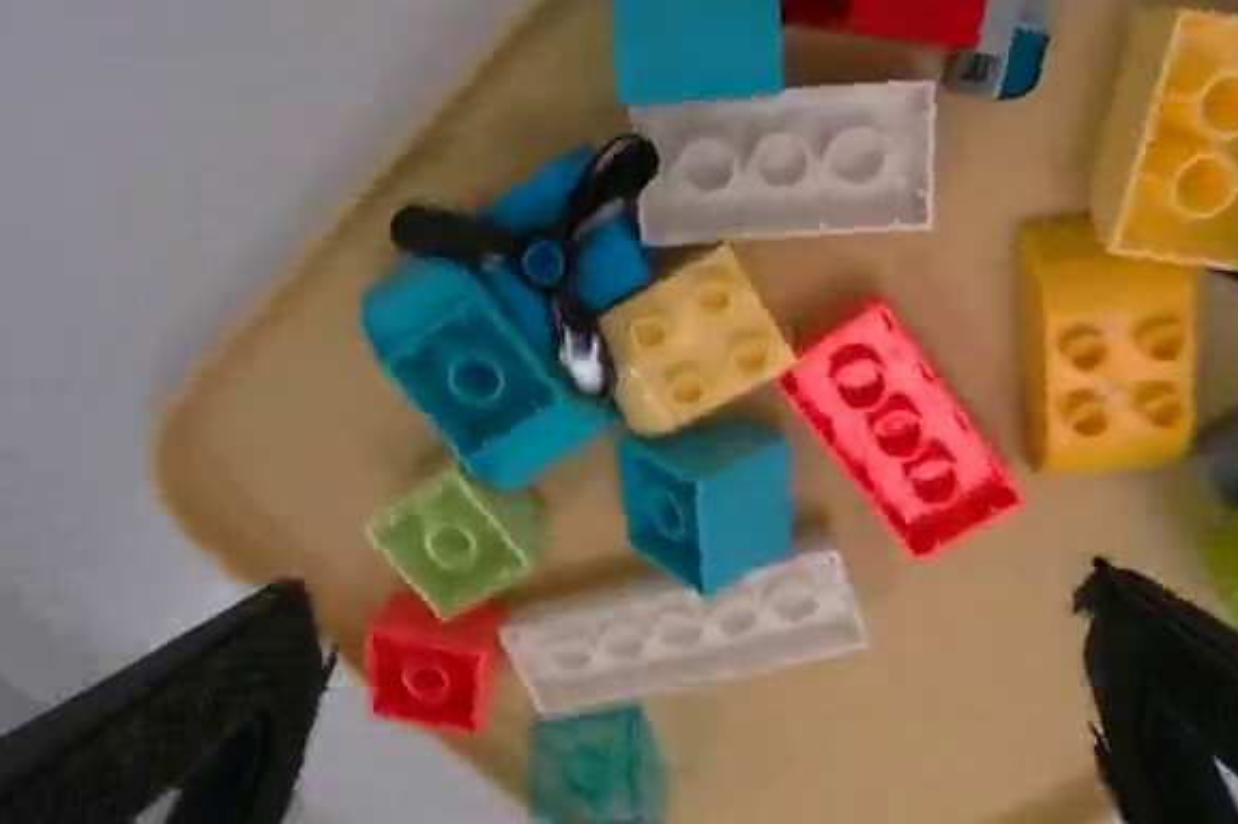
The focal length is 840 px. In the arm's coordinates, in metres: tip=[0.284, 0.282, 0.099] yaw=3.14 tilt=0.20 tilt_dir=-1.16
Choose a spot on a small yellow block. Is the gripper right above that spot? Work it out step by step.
Small yellow block: at (694, 342)
Where the gripper would land: (738, 346)
Gap right in the picture ≈ -0.010 m
Gap up in the picture ≈ 0.001 m
Picture right, in the arm's axes = (cos(yaw), sin(yaw)) = (cos(3.14), sin(3.14)) = (-1.000, 0.002)
Picture up, in the arm's axes = (-sin(yaw), cos(yaw)) = (-0.002, -1.000)
Move = gap right * picture right + gap up * picture up = -0.010 * (-1.000, 0.002) + 0.001 * (-0.002, -1.000) = (0.010, -0.001) m
Target = tip + move = (0.284, 0.282) + (0.010, -0.001) = (0.294, 0.281) m
Length of the move = sqrt(0.010^2 + (-0.001)^2) = 0.010 m
Lined up (within 0.02 m)? 0.010 < 0.02, so yes
